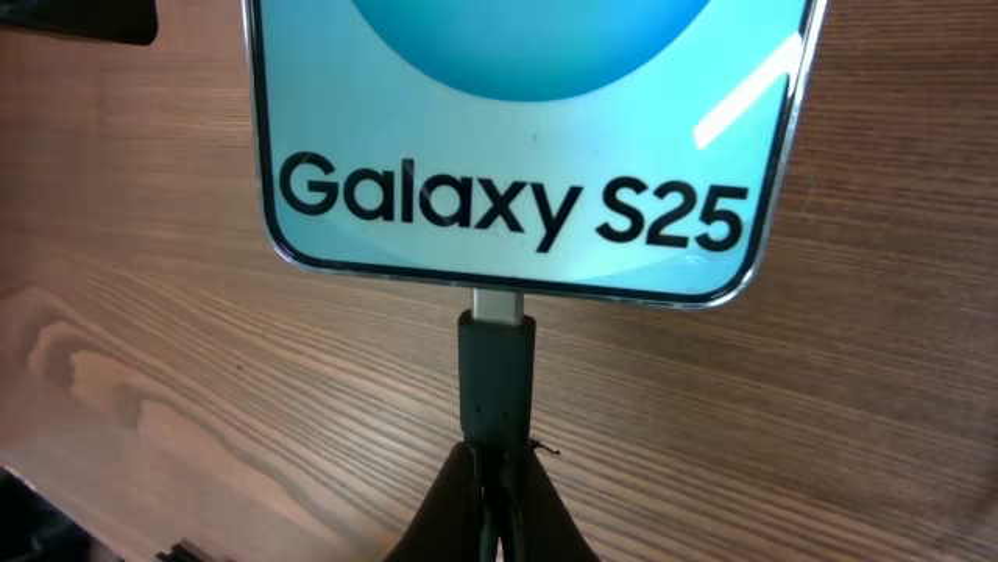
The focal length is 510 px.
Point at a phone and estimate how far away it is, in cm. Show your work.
Position in the image: (530, 141)
Edges: (258, 153), (786, 153)
Span in pixels = 786 − 258 = 528 px
Physical span ≈ 6.8 cm
Distance = focal length × physical span / span in pixels = 510 × 6.8 / 528 = 6.6 cm
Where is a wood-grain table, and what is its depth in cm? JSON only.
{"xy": [156, 359], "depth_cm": 43.7}
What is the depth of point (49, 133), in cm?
49.9
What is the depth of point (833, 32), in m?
0.201
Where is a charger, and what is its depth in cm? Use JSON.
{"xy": [498, 375], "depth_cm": 8.3}
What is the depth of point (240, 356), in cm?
38.4
